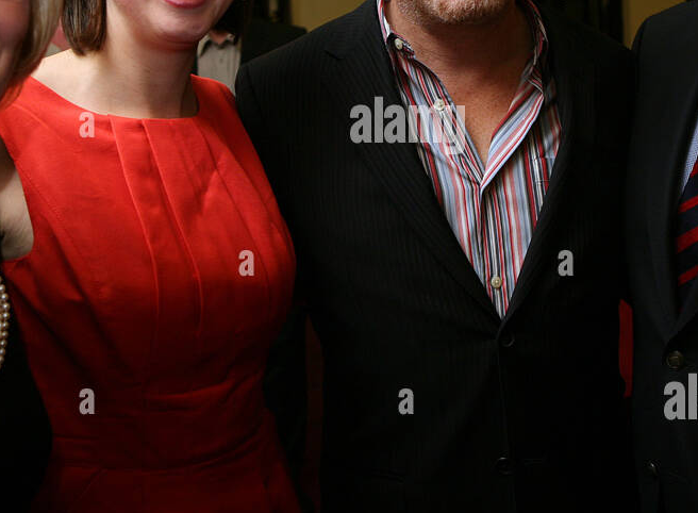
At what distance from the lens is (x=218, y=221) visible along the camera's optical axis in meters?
1.73

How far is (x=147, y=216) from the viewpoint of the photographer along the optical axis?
169cm

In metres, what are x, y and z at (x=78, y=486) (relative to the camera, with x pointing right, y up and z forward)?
(-0.40, -0.34, 1.67)

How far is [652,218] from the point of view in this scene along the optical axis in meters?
1.64

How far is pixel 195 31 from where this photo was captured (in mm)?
1689

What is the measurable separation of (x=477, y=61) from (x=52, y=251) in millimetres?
788

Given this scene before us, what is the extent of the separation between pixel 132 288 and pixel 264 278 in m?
0.21

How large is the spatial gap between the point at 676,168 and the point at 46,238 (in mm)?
958

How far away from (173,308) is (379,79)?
20.5 inches

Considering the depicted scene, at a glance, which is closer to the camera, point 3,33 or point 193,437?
point 3,33

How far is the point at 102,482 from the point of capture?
65.8 inches

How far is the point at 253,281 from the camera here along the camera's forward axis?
1705mm

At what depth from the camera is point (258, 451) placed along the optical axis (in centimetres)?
179

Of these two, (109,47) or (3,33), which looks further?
(109,47)

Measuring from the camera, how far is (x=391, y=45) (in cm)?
188

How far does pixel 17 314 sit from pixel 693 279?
1.00 metres

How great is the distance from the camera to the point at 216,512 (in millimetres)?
1703

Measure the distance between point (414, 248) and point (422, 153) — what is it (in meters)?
0.18

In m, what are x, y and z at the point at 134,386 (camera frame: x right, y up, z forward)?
(-0.32, -0.20, 1.67)

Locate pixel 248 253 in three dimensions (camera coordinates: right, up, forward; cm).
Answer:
(-16, 1, 172)

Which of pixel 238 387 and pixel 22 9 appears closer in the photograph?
pixel 22 9
